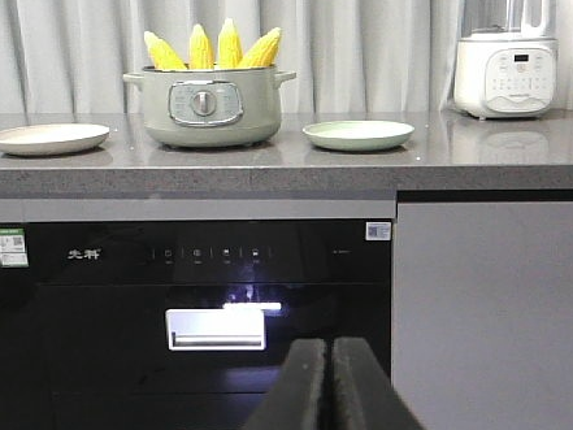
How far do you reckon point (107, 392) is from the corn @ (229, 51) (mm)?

Around 660 millimeters.

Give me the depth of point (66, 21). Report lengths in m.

Roughly 1.624 meters from the viewpoint.

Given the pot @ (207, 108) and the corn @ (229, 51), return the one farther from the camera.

The corn is further away.

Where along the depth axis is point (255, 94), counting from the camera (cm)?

It's roughly 111.0 centimeters from the lens.

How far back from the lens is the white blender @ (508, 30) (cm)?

139.5 centimeters.

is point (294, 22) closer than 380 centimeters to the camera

Yep

